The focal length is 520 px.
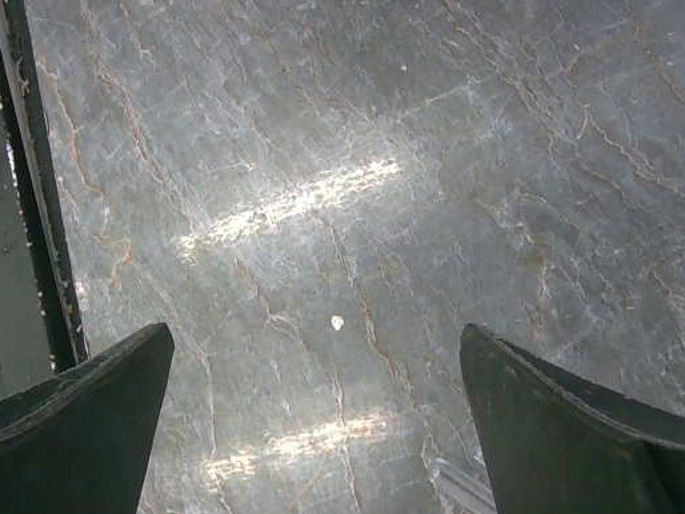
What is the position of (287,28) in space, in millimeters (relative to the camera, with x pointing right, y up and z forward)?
(-31, 127, 290)

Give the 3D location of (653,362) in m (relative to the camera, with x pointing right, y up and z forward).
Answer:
(0.138, -0.047, 0.234)

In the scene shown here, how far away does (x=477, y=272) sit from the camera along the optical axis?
25.4cm

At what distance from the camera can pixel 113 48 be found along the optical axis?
0.314 m

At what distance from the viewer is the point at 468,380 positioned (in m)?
0.144

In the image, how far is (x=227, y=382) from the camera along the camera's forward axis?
0.275 m

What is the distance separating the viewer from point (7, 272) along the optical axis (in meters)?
0.311

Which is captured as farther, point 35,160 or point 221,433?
point 35,160

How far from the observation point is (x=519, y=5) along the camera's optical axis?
0.264 metres

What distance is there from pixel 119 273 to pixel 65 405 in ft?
0.737

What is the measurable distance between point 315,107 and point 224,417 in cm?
17.3

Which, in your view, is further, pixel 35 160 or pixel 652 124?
pixel 35 160

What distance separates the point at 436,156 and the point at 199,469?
20.6 centimetres

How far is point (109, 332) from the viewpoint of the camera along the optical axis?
0.294 meters

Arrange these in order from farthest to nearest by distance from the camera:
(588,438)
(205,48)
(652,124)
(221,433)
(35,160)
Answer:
(35,160) > (205,48) > (221,433) > (652,124) > (588,438)

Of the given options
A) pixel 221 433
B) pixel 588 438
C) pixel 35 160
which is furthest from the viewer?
pixel 35 160

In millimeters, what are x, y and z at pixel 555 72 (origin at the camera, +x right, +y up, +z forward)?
(103, 89, 257)

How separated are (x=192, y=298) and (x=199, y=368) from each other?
0.038 meters

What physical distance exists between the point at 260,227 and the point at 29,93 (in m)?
0.186

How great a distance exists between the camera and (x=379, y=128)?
0.272 metres

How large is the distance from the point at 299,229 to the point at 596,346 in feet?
0.504

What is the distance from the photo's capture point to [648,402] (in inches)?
9.18

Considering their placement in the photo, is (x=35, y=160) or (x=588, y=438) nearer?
(x=588, y=438)
